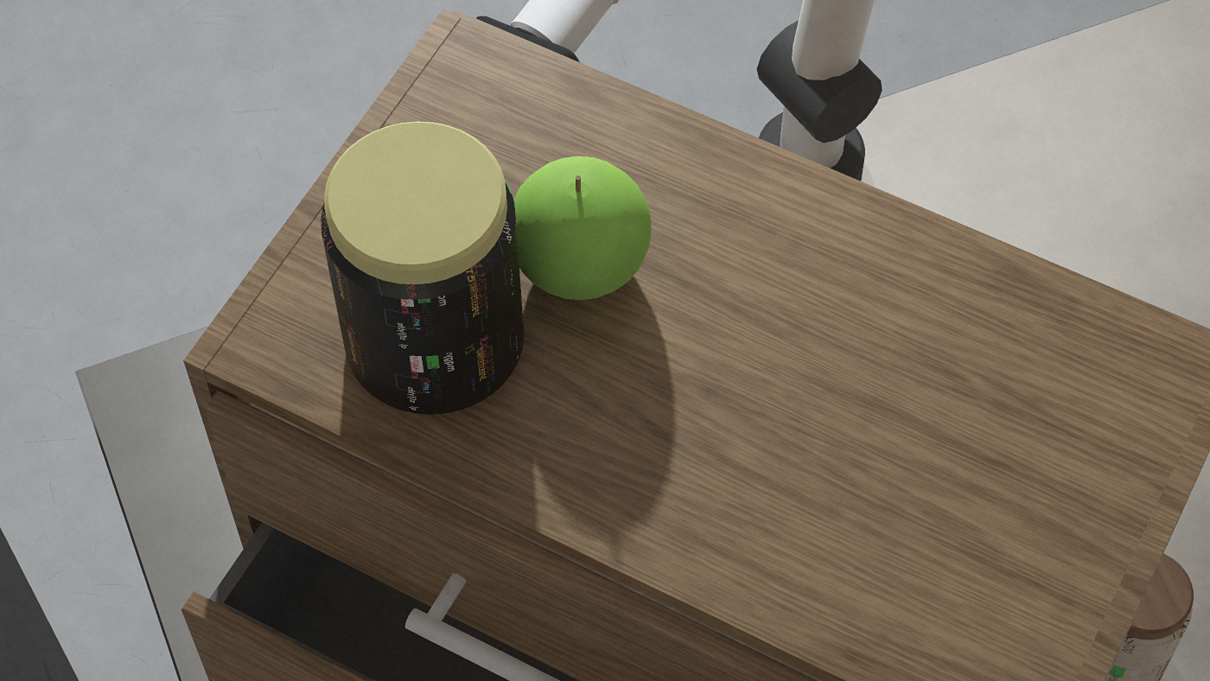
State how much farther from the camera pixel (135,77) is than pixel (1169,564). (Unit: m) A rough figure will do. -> 1.4
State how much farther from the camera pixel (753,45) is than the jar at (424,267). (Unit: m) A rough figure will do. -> 2.1
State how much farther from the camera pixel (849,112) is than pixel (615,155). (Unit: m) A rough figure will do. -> 0.7
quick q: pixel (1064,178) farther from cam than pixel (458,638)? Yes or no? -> Yes.
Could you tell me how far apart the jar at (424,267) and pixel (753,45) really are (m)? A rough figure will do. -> 2.1
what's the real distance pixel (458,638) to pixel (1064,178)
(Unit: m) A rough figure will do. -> 1.0
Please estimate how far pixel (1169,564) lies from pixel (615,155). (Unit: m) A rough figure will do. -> 0.6
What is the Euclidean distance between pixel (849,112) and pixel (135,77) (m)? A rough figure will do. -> 1.5
